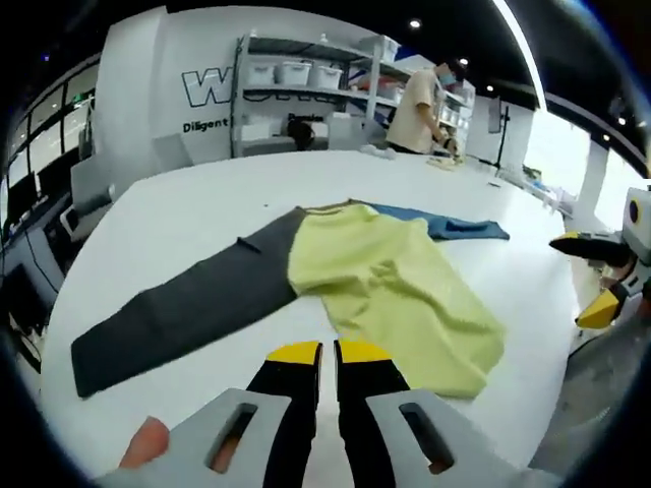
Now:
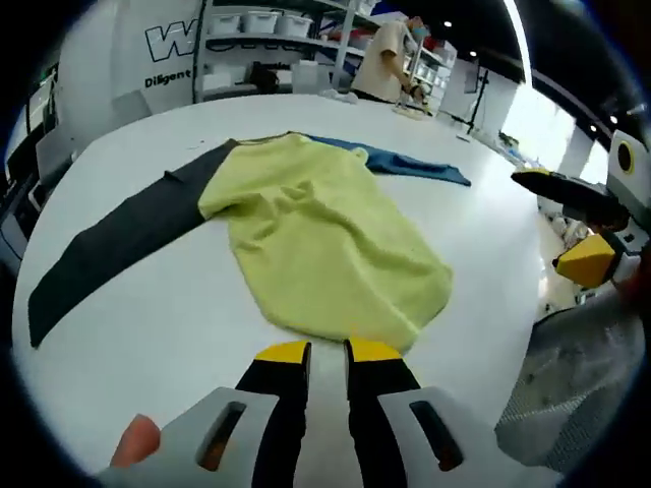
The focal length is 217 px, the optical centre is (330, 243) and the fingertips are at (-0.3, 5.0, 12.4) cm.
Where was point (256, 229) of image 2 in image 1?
[354, 307]
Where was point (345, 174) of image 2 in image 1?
[416, 248]
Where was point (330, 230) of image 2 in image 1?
[415, 304]
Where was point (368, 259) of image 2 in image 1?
[446, 327]
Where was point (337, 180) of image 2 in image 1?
[412, 256]
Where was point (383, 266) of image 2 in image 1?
[458, 331]
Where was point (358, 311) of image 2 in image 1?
[445, 370]
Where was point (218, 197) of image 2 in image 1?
[309, 274]
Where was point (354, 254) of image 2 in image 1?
[437, 324]
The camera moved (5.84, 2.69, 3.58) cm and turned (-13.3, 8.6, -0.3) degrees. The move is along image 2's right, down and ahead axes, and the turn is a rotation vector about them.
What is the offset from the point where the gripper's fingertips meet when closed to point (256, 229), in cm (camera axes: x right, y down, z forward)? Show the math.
Same point in image 1: (354, 307)
Lens distortion: small
With the camera's turn undone = (354, 307) rotated by (13.3, -8.6, 0.3) degrees = (321, 255)
Parallax in x = 321 - 256 = 65 px
Pixels from centre = 321 - 330 = -9 px
Depth = (focal length * move right - pixels from centre * move ahead) / parallax = (217 * 5.84 - (-9) * 3.58) / 65 = (1267.28 - (-32.22)) / 65 = 1299.5 / 65 = 20.0 cm
Right of the camera: about -7.1 cm
Down from the camera: about -1.4 cm
From the fingertips = (right, down, depth) - fingertips = (-7.1, -1.4, 20.0) - (-0.3, 5.0, 12.4) = (-6.8, -6.4, 7.6) cm
Between the fingers? no
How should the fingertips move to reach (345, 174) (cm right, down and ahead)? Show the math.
Same point in image 1: (416, 248)
Lens distortion: too large to triangulate
Depth by eye: about 25.5 cm
Right of the camera: about 1.8 cm
Down from the camera: about -8.5 cm
From the fingertips = (right, down, depth) - fingertips = (1.8, -8.5, 25.5) - (-0.3, 5.0, 12.4) = (2.1, -13.5, 13.1) cm
Between the fingers? no
